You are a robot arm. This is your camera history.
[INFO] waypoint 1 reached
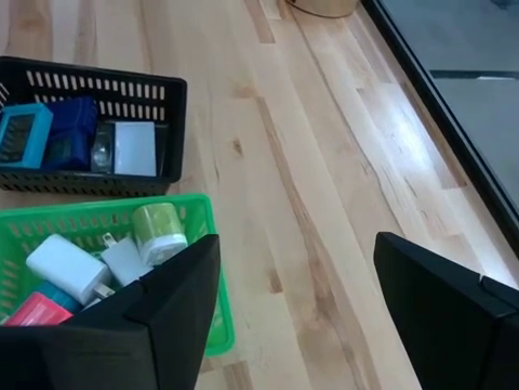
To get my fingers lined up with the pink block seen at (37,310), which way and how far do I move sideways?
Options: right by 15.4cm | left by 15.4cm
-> left by 15.4cm
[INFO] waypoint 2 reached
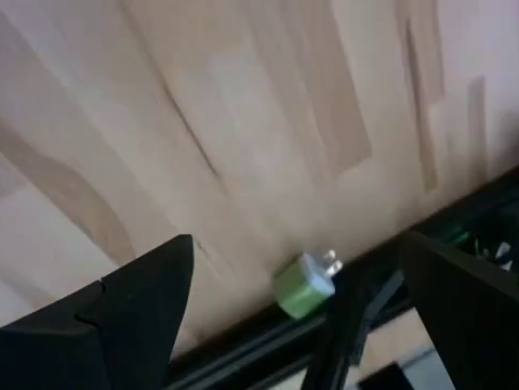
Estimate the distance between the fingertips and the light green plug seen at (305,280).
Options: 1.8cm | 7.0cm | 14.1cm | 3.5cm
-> 14.1cm
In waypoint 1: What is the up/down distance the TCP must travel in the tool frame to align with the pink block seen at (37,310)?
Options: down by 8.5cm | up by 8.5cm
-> down by 8.5cm
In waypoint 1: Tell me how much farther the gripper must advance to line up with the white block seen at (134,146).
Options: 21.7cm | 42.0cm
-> 21.7cm
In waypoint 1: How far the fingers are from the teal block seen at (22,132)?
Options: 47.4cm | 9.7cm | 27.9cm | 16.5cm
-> 27.9cm
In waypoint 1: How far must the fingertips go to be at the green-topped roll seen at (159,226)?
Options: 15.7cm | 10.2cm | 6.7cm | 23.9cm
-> 15.7cm
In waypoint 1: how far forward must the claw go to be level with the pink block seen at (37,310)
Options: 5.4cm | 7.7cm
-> 7.7cm
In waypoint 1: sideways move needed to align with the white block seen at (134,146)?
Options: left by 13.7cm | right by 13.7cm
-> left by 13.7cm
